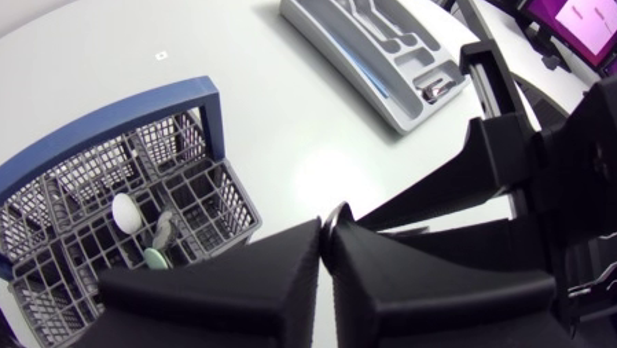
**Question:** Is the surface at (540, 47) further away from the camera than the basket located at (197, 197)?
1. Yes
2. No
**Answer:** 1.

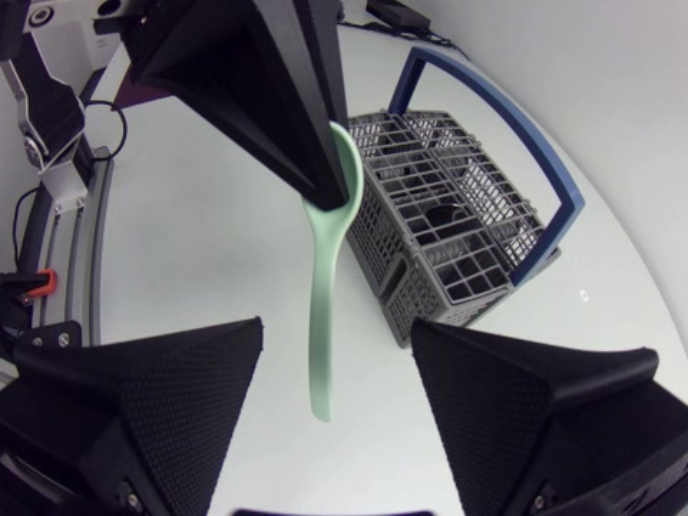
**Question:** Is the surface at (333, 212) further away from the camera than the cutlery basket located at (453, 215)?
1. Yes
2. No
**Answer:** 2.

